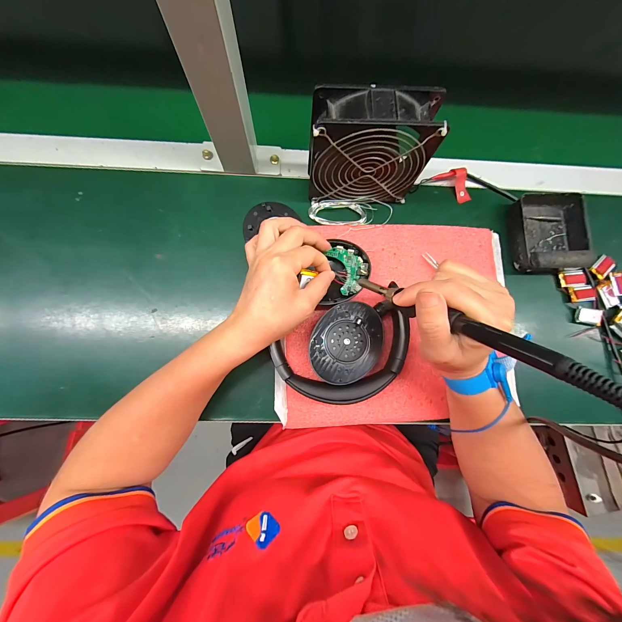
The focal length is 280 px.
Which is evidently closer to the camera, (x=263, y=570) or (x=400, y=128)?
(x=263, y=570)

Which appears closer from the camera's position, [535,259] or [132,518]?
[132,518]

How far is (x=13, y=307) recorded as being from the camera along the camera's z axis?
0.313 metres

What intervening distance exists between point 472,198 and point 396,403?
283mm

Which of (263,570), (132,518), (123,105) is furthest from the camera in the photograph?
(123,105)

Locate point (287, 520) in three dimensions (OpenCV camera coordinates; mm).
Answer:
(-20, 181, 240)

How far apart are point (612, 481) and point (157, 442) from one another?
27.64 inches

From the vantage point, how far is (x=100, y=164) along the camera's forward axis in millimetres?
347

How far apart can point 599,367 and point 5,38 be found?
58.60 inches

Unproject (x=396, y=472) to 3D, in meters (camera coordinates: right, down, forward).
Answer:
(0.107, 0.202, 0.347)

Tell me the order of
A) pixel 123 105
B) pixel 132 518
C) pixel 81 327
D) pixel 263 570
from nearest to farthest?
1. pixel 263 570
2. pixel 132 518
3. pixel 81 327
4. pixel 123 105

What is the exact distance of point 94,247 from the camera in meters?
0.330

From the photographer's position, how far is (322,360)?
0.936 feet

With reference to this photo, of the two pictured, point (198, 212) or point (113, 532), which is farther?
point (198, 212)

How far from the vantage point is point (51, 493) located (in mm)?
236

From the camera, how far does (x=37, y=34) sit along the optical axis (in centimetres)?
78.9

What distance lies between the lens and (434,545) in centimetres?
22.8

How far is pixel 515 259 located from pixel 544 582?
0.312 m

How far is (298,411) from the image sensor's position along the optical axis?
0.304 meters

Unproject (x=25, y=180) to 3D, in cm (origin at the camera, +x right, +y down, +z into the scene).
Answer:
(-34.6, -15.8, 33.6)

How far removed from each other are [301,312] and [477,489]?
0.889ft

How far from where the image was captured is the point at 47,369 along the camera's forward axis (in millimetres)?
307

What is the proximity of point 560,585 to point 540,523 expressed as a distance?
1.81 inches
